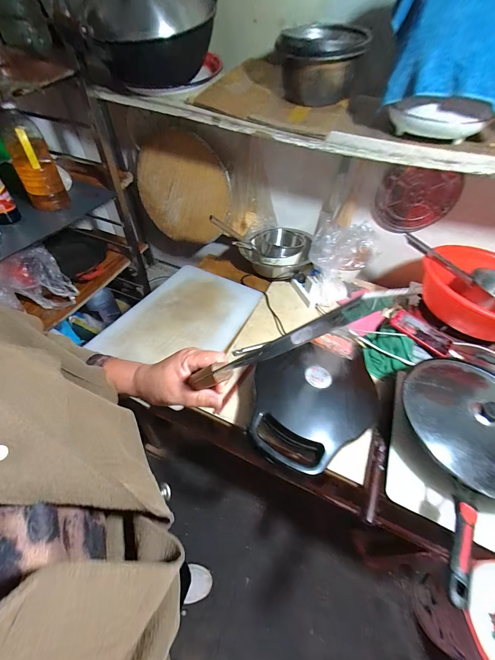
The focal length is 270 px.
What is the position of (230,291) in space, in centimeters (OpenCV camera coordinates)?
(-6.4, -14.4, 98.7)

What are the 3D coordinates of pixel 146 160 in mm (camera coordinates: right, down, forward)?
(-416, -699, 1093)

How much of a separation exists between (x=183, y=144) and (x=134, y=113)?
0.720 feet

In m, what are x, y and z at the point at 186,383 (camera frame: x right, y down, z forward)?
(-0.075, 0.066, 0.328)

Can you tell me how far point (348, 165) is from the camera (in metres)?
0.844

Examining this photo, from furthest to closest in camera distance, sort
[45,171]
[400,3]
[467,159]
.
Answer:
1. [45,171]
2. [467,159]
3. [400,3]

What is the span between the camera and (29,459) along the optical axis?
17.8 centimetres

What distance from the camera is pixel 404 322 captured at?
2.485ft

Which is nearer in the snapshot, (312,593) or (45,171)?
(45,171)

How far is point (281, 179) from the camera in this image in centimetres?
102.6

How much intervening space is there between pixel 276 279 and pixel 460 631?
1.273 m

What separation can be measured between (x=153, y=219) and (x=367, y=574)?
1758 mm

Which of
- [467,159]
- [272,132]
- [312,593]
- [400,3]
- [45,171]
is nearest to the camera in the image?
[400,3]

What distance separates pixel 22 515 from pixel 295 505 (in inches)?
53.52

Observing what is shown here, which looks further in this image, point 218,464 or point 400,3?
point 218,464

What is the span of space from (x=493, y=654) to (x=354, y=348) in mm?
880

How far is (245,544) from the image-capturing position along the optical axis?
1070mm

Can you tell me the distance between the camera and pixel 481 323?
67.1cm

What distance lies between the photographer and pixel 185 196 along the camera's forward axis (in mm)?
1107

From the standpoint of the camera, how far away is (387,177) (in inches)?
32.32

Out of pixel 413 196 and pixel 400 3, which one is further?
pixel 413 196

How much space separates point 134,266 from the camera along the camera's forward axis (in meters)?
1.291

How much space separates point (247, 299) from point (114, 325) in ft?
1.481
